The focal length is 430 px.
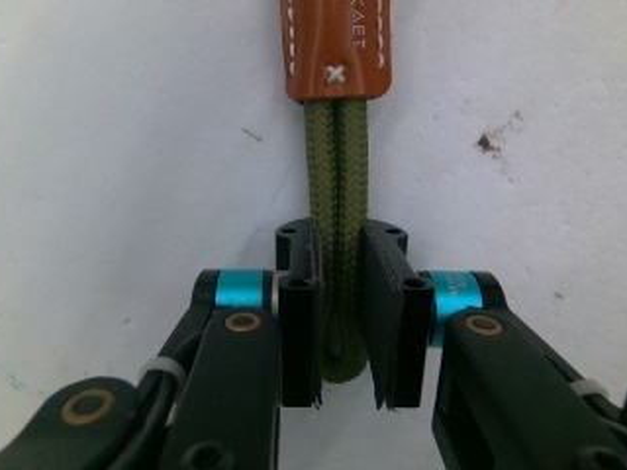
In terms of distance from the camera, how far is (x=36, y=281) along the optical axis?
0.364 feet

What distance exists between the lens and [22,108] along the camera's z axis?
0.339 ft

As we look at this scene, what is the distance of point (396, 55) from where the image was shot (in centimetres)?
10.2

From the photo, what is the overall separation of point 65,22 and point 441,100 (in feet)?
0.306

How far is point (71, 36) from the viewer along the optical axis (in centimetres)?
10.0

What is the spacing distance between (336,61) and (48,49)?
0.074 meters

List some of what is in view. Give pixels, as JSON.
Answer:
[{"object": "olive braided cord", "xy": [337, 185]}]

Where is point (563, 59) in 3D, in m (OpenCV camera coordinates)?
(0.059, -0.042, 0.103)

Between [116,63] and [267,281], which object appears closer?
[267,281]

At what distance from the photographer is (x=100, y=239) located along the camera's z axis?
109 millimetres

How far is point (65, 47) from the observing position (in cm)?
10.1

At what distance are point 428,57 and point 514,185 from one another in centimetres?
3.8

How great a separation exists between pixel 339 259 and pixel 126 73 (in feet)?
0.227

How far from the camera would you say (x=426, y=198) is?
4.27 inches

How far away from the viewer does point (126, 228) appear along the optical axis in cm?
10.9

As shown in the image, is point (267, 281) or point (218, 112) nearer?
point (267, 281)

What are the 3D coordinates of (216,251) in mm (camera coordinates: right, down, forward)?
(-25, 4, 110)
